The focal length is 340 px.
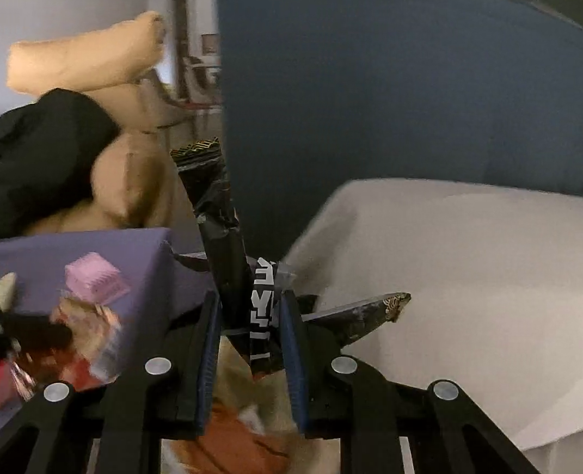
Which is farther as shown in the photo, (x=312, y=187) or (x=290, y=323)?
(x=312, y=187)

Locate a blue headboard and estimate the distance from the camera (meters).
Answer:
(411,81), 0.364 meters

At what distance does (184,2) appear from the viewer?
4259 mm

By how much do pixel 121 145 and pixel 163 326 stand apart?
0.456 meters

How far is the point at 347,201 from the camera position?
380 millimetres

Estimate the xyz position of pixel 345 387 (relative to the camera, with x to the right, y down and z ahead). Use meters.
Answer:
(0.014, 0.036, 0.075)

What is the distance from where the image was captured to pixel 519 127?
37.2 cm

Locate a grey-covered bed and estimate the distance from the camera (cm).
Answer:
(492, 277), 21.0 cm

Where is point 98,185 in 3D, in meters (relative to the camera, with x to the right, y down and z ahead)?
(-0.418, -0.111, 0.643)

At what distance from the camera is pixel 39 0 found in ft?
5.622

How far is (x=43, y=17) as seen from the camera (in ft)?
6.013

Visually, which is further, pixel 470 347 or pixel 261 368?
pixel 470 347

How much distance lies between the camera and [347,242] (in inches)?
11.89

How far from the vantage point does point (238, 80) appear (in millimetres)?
382

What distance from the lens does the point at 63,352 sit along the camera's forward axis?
0.528 ft

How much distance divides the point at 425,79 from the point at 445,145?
9.0 centimetres

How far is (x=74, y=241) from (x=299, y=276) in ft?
1.280

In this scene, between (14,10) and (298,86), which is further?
(14,10)

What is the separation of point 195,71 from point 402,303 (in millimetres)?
3468
